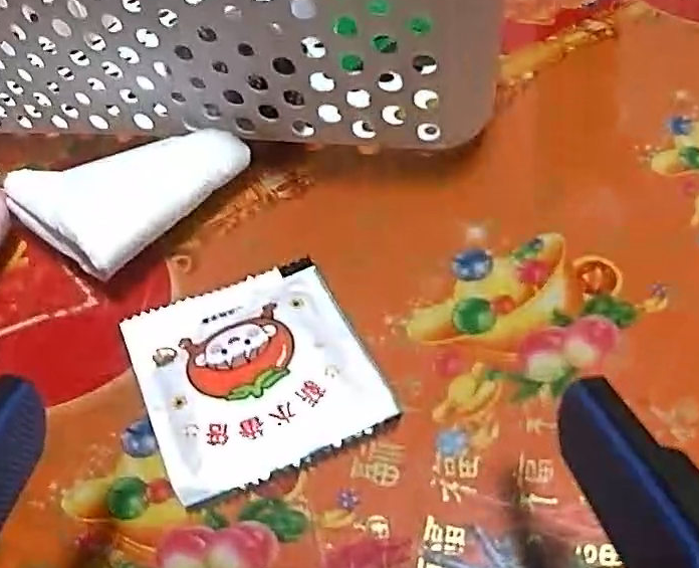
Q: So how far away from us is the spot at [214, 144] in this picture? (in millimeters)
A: 218
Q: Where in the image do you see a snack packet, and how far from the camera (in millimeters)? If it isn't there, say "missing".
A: [259, 386], 171 millimetres
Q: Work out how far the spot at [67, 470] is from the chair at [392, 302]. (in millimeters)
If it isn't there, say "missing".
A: missing
